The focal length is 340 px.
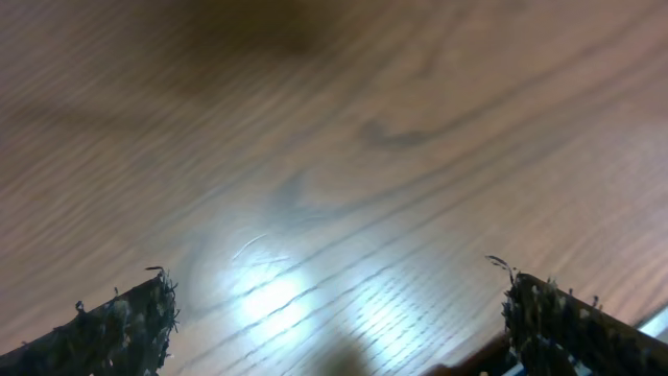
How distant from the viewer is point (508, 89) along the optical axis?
0.756 feet

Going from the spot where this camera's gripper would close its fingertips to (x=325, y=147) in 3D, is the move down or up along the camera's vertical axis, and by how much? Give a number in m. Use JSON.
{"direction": "up", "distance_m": 0.060}

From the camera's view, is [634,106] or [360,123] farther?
[634,106]

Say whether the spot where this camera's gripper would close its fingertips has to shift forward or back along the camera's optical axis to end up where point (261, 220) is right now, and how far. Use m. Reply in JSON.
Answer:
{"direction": "forward", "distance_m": 0.128}

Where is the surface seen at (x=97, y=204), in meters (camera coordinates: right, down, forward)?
(-0.143, 0.011, 0.206)

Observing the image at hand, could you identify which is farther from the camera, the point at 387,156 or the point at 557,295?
the point at 387,156

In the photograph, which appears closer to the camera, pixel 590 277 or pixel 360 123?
pixel 360 123

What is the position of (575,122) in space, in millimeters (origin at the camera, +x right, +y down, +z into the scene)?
(177, -46, 242)

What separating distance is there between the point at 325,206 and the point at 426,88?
0.10 metres

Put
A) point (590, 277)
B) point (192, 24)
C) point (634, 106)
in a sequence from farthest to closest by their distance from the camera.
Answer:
1. point (590, 277)
2. point (634, 106)
3. point (192, 24)

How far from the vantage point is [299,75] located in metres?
0.21

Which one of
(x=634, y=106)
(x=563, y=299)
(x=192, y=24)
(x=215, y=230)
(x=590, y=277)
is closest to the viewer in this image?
(x=563, y=299)

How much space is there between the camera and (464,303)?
0.26 m

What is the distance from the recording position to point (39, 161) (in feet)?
0.65

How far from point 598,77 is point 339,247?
0.720 feet

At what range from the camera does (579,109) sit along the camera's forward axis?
24.1cm

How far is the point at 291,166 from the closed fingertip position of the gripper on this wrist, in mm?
135

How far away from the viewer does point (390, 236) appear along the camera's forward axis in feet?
0.78

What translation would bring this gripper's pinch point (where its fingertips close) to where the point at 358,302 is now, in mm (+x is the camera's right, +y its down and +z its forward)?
(20, 48, 148)

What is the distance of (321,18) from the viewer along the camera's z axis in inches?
8.10

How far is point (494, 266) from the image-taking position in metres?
0.25

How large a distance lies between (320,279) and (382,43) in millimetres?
161

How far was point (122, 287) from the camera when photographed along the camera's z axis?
21.7 centimetres

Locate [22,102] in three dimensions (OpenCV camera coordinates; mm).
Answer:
(-175, -47, 191)

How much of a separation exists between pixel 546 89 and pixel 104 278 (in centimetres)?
32.2

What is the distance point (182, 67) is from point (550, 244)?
0.29 metres

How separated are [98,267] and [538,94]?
315 millimetres
